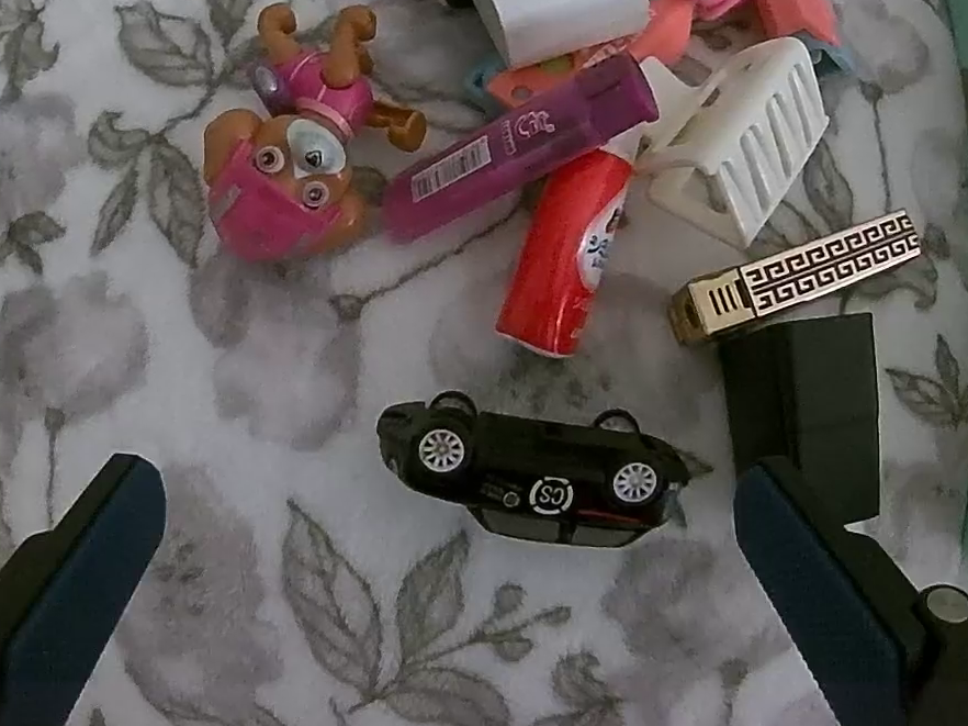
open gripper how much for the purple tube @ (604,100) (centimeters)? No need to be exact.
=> 2
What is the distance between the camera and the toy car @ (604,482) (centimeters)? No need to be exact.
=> 14
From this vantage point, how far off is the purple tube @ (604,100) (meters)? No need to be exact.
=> 0.15
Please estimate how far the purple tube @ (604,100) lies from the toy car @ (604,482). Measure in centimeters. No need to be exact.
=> 9
